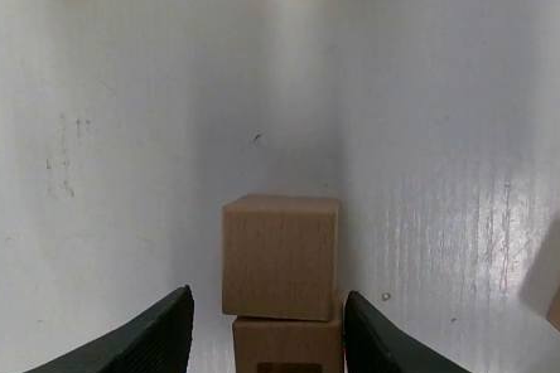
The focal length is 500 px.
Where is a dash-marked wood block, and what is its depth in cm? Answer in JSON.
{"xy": [288, 369], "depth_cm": 13.4}
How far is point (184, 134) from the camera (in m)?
0.155
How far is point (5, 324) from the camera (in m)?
0.178
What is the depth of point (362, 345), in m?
0.116
